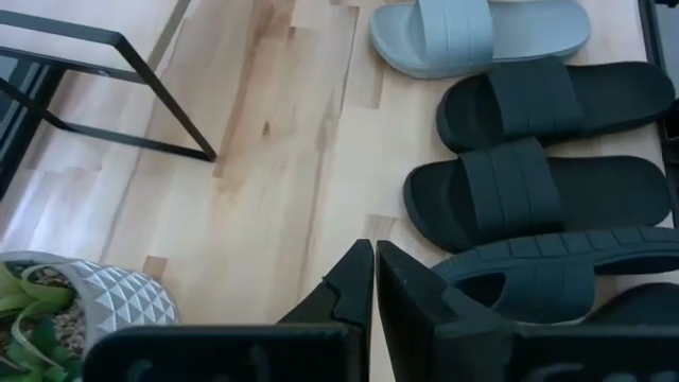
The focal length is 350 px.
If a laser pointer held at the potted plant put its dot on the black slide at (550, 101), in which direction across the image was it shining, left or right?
right
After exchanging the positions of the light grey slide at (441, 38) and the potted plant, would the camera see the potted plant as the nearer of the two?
no
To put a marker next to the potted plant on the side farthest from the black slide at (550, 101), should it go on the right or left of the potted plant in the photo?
left
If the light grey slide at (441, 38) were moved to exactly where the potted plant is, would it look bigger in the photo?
yes
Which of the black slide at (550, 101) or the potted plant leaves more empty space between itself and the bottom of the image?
the black slide
